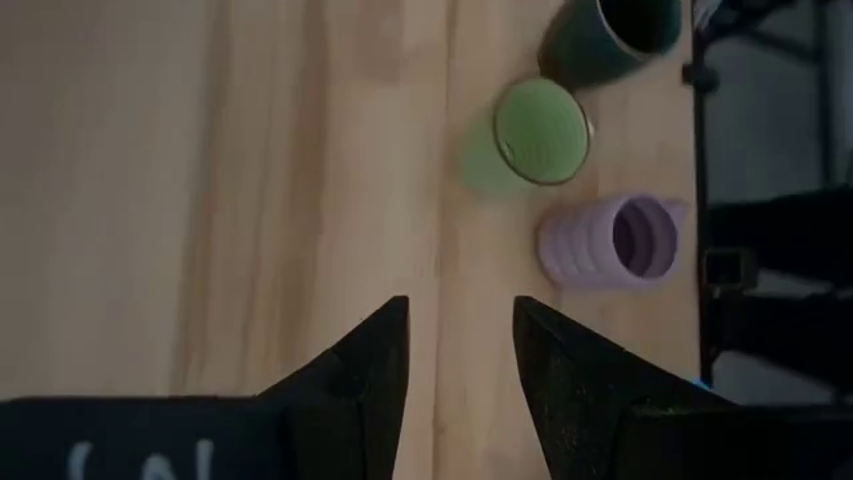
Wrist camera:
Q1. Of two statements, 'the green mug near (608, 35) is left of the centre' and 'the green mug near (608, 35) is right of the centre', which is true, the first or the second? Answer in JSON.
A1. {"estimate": "the second"}

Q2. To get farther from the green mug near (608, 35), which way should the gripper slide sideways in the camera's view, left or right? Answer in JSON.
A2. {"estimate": "left"}

